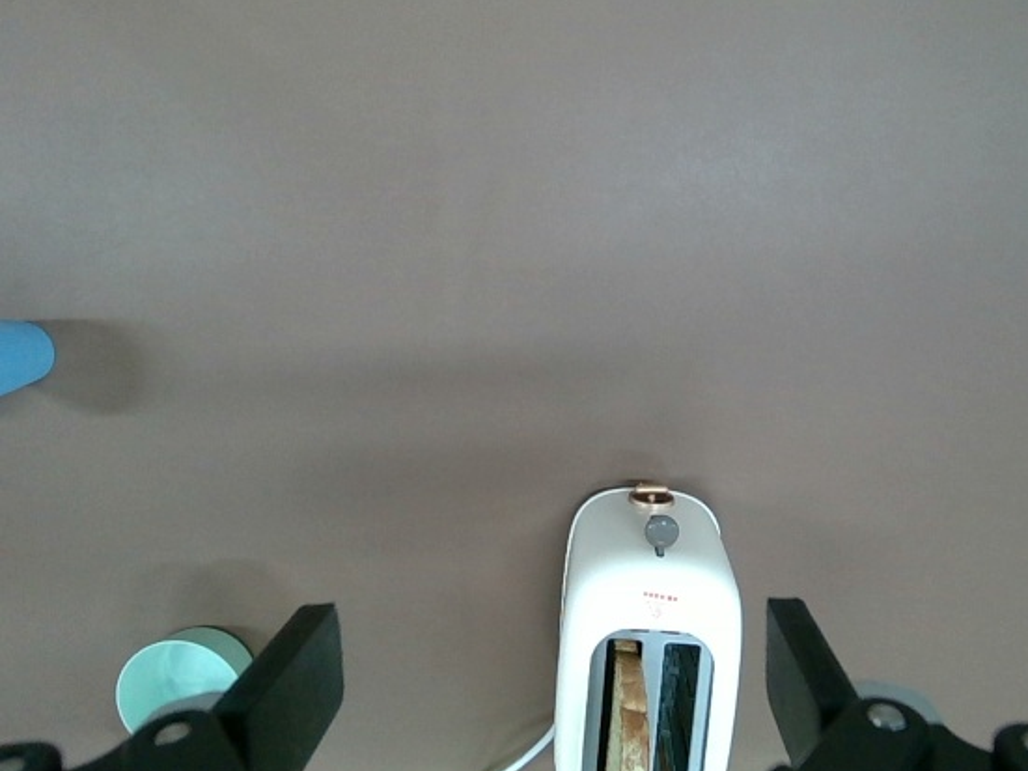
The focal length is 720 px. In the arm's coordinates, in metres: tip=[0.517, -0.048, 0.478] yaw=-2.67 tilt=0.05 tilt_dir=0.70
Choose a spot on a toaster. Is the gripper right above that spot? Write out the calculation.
Toaster: pixel (650, 637)
Spot straight below the gripper: (609, 348)
Offset right in the image ≈ 0.030 m
Offset up in the image ≈ -0.188 m
Image right, in the arm's axes = (cos(yaw), sin(yaw)) = (cos(-2.67), sin(-2.67)) = (-0.891, -0.454)
Image up, in the arm's axes = (-sin(yaw), cos(yaw)) = (0.454, -0.891)
Move = offset right × image right + offset up × image up = 0.030 × (-0.891, -0.454) + (-0.188) × (0.454, -0.891) = (-0.112, 0.154) m
New position = tip + move = (0.517, -0.048) + (-0.112, 0.154) = (0.405, 0.106) m
Length of the move = √((-0.112)² + 0.154²) = 0.190 m
Lined up (within 0.02 m)? 0.190 ≥ 0.02, so no
